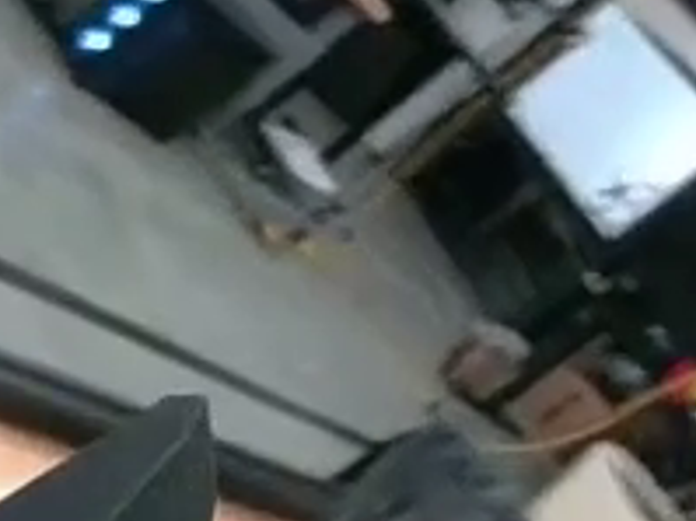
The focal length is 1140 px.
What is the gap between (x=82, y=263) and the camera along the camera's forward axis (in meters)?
2.795

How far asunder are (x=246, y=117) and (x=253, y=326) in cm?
137.3

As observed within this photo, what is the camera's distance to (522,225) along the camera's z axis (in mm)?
5093

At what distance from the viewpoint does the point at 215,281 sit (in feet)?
11.475

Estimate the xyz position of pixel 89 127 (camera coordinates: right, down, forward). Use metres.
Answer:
(-0.785, -0.403, 3.451)

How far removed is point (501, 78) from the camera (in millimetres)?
4637

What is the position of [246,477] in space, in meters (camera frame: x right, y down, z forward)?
(-0.050, 0.106, 0.560)

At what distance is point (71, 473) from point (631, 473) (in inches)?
26.20

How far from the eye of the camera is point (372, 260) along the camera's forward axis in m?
5.085

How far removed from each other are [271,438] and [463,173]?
92.68 inches

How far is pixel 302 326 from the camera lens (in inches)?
154.60

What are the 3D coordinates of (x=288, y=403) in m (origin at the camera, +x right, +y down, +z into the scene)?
(-0.175, 0.420, 3.342)

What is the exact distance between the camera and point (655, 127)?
468.0 cm

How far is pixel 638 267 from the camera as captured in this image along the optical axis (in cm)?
446.8

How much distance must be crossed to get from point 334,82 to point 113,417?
4374 mm

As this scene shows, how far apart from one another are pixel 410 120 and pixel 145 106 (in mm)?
1389

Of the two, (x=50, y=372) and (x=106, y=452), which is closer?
(x=106, y=452)

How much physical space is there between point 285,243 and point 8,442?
3982mm

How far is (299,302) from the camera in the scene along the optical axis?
4.075 metres

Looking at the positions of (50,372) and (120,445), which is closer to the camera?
(120,445)
